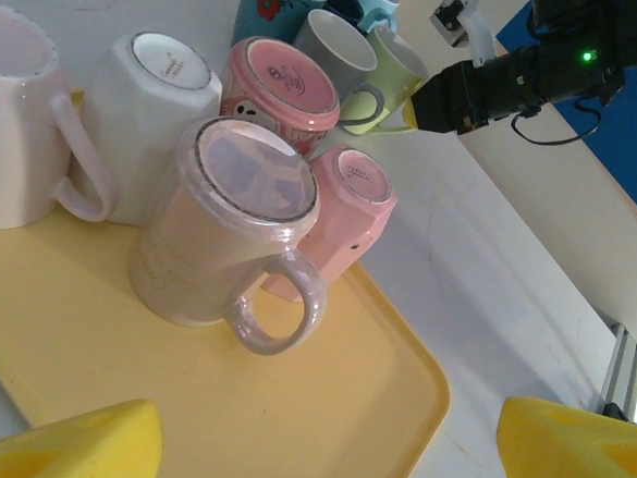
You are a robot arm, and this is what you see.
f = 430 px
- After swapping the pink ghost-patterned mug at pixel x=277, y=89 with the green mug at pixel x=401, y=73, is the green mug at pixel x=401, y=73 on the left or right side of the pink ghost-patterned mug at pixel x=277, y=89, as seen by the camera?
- Left
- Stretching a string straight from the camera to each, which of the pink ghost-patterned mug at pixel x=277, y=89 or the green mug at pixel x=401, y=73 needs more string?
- The green mug
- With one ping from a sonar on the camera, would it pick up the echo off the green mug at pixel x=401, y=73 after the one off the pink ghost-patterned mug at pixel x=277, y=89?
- Yes
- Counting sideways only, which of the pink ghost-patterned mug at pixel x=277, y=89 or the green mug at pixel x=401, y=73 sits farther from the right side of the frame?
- The pink ghost-patterned mug
